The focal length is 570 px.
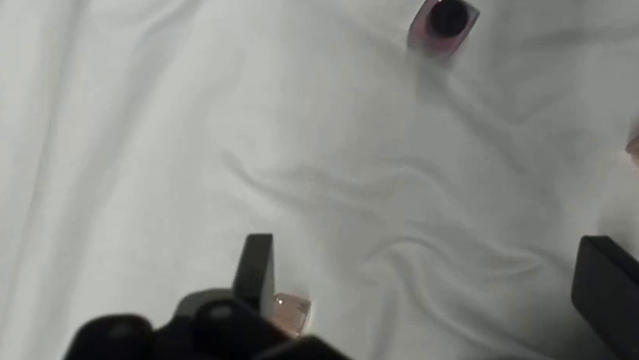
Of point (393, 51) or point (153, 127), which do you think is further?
point (153, 127)

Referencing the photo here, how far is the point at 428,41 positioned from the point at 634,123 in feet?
0.41

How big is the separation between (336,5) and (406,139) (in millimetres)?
90

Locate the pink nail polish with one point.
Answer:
[441,39]

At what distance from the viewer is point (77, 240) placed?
39.1 cm

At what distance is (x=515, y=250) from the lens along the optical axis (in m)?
0.35

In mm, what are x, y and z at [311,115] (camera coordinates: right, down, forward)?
(-5, -40, 350)

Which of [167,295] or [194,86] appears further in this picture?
[167,295]

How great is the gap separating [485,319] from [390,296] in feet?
0.20

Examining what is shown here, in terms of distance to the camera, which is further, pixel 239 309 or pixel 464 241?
pixel 464 241

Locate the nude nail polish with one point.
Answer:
[292,312]

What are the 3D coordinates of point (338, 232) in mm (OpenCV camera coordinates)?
(12, 33, 362)

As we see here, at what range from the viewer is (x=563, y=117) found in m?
0.33

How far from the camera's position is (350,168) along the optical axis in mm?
353

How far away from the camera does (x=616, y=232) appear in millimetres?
337

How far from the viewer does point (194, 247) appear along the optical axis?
38.1 centimetres

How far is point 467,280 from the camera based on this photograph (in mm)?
355

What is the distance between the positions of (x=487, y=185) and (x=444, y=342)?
10.7 centimetres

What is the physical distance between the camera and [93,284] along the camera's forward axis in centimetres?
39.9
